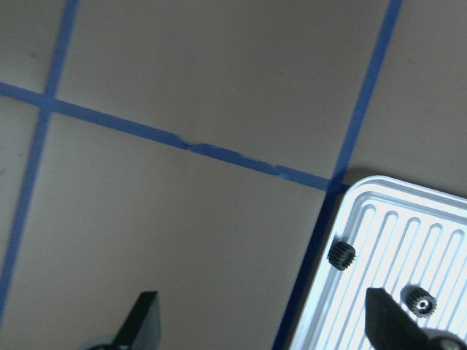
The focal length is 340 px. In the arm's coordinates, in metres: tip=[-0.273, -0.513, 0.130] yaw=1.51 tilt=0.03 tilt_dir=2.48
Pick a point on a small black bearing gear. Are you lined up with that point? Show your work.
Small black bearing gear: pixel (341, 255)
Where the gripper would land: (247, 230)
Error right in the image: about 0.073 m
Error up in the image: about -0.018 m
Image right, in the arm's axes = (cos(yaw), sin(yaw)) = (cos(1.51), sin(1.51)) = (0.061, 0.998)
Image up, in the arm's axes = (-sin(yaw), cos(yaw)) = (-0.998, 0.061)
Move = error right * image right + error up * image up = 0.073 * (0.061, 0.998) + (-0.018) * (-0.998, 0.061) = (0.022, 0.072) m
Target = tip + move = (-0.273, -0.513) + (0.022, 0.072) = (-0.251, -0.441) m
Length of the move = sqrt(0.022^2 + 0.072^2) = 0.075 m
Lined up (within 0.02 m)? 0.075 >= 0.02, so no
